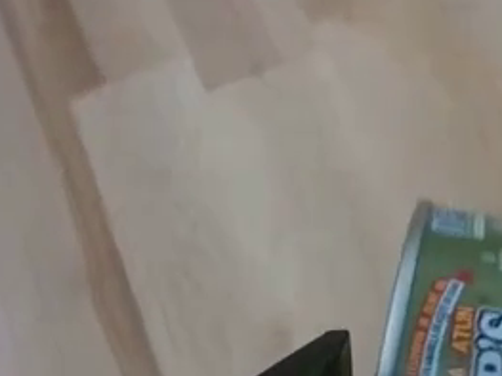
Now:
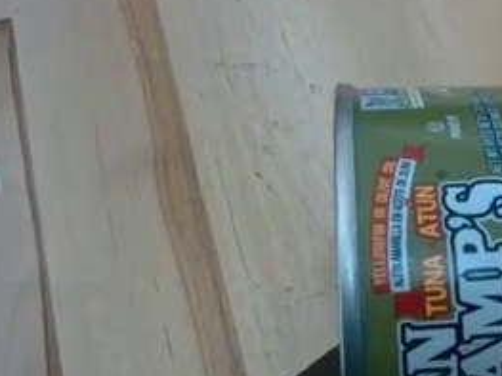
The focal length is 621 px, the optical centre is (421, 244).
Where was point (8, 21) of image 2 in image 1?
out of view
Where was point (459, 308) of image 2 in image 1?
moved
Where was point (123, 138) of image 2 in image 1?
[58, 257]
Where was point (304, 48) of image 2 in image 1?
[217, 144]
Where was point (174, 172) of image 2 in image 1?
[109, 284]
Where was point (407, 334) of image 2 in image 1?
moved
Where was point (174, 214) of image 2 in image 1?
[113, 324]
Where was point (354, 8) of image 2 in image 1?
[260, 98]
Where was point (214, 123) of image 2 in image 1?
[141, 230]
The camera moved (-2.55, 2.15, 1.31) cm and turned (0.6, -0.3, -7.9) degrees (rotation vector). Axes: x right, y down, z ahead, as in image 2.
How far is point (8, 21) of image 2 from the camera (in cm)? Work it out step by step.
Match in image 1: out of view, so can't triangulate
Estimated depth ~ 19.6 cm
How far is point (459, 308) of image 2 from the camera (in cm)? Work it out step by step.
Match in image 1: it moved, so can't triangulate
Estimated depth ~ 8.0 cm
